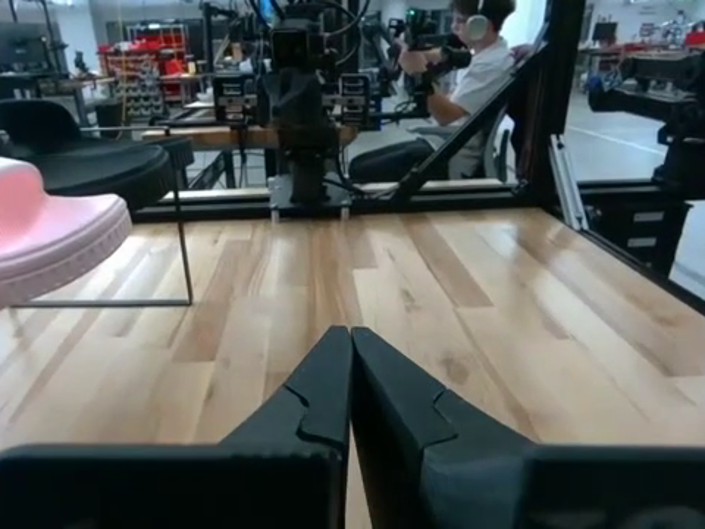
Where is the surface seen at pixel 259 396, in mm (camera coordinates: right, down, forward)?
(-73, 102, 363)

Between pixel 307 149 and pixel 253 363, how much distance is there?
41.6 cm

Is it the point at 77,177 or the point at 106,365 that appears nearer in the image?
the point at 77,177

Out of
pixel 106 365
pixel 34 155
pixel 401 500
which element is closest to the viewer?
pixel 401 500

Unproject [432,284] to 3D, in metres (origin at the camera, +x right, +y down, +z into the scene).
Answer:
(0.088, 0.022, 0.541)

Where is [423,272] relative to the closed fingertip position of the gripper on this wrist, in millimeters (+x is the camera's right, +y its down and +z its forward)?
(81, -11, 456)

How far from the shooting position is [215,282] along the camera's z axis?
541mm

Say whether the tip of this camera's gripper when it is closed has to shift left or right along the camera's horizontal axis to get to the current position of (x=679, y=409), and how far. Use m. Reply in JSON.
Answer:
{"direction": "right", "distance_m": 0.234}

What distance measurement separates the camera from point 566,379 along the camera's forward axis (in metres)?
0.388

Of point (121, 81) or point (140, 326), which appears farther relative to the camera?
point (121, 81)

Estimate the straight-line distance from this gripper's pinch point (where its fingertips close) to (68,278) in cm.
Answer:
13.3

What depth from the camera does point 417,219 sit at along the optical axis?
2.430 ft

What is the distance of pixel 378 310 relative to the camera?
1.589 feet

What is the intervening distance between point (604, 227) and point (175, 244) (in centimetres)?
67.5

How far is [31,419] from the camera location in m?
0.331

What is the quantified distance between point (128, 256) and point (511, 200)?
59.3 cm

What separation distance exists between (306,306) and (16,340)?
11.09 inches

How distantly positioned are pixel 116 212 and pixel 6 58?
6.023 meters

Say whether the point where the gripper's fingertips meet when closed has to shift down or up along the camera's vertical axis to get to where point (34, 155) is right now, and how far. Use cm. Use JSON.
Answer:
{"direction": "up", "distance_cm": 10.5}

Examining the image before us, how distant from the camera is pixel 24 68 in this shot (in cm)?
470.6

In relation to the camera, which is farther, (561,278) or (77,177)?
(561,278)

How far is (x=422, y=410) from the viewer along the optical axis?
6.8cm

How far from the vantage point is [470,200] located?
0.789 m

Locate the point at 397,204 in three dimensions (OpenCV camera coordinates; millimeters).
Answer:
(70, -95, 773)

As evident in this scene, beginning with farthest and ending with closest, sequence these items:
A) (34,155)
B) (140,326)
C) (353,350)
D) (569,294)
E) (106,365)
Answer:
1. (569,294)
2. (140,326)
3. (106,365)
4. (34,155)
5. (353,350)

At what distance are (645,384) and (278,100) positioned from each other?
0.458 meters

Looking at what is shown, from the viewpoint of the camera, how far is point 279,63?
21.21 inches
